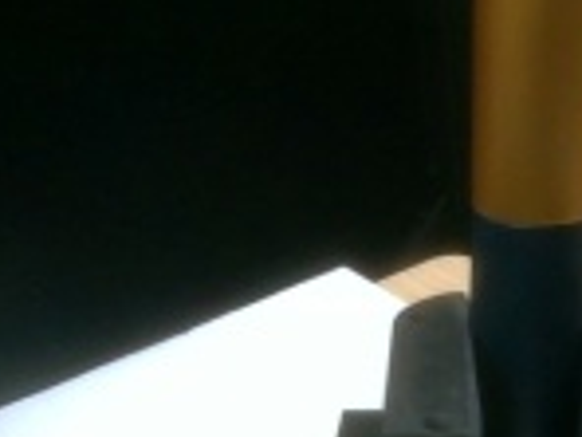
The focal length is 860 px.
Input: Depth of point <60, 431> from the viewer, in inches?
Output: It's roughly 18.7 in from the lens.
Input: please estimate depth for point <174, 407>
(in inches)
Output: Approximately 18.8 in.
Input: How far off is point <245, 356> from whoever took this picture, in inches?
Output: It's 20.3 in away.
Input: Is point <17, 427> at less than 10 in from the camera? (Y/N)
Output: N.
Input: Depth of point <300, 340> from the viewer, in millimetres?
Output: I'd say 521 mm.
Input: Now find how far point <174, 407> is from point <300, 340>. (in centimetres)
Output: Somewhere around 8.6 cm.
